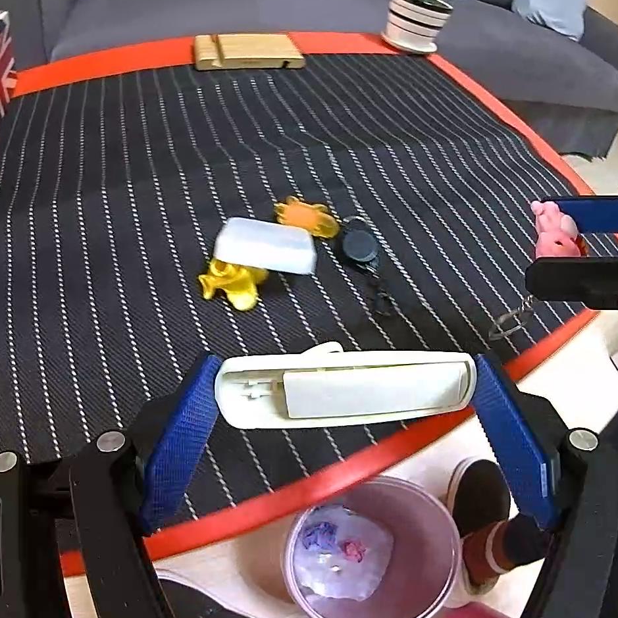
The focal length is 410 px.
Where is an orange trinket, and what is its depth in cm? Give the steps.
Position in the image: (307, 214)
Edges: (274, 206), (339, 227)
Size in pixels = √((339 − 274)² + (227 − 206)²) = 68 px
True size ≈ 4.7 cm
Depth = focal length × true size / size in pixels = 410 × 4.7 / 68 = 28.3 cm
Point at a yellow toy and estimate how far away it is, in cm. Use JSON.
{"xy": [231, 282], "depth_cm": 22.4}
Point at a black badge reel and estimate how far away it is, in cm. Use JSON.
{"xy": [359, 246], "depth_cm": 27.2}
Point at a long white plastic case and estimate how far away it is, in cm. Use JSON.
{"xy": [343, 389], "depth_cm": 10.7}
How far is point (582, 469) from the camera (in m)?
0.063
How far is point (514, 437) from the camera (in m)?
0.080
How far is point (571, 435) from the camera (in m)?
0.071
